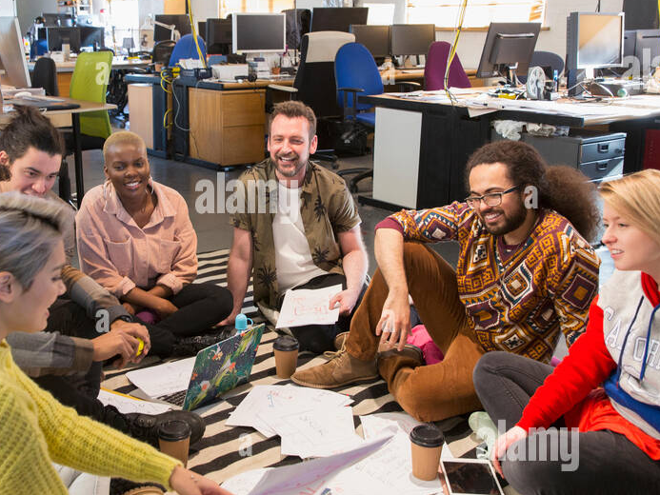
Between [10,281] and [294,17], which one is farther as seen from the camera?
[294,17]

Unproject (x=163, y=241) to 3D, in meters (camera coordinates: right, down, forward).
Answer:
(-0.69, -0.02, 3.17)

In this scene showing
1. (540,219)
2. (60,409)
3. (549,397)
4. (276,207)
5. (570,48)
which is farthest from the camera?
(570,48)

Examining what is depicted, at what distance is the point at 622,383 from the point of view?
2.04 m

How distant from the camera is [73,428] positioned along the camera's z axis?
1368 mm

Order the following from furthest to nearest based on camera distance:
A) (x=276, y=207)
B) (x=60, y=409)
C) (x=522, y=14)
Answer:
(x=522, y=14) > (x=276, y=207) > (x=60, y=409)

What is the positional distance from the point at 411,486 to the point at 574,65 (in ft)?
13.0

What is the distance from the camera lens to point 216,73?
7.08 m

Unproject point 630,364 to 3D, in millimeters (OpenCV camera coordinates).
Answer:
(722, 283, 2000)

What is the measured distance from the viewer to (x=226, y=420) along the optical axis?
8.54 ft

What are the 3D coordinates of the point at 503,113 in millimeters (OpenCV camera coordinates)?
(1026, -802, 4840)

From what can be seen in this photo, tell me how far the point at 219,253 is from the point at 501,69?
2.86 m

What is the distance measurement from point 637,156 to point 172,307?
381 cm

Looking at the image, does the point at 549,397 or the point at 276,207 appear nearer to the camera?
the point at 549,397

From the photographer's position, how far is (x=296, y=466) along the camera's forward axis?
139cm

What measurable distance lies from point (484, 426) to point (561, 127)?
8.39 feet

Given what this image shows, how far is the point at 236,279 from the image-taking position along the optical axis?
3203 mm

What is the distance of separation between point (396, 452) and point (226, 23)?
23.0ft

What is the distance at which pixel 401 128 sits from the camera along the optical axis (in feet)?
17.7

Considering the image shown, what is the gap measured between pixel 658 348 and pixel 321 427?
41.5 inches

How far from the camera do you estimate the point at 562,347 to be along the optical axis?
330cm

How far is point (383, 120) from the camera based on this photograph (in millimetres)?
5550

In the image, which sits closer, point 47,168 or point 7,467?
point 7,467
